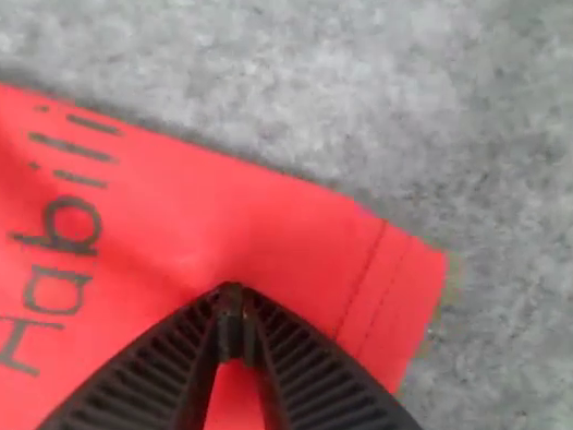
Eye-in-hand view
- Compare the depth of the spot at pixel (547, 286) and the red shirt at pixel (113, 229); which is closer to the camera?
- Going with the red shirt at pixel (113, 229).
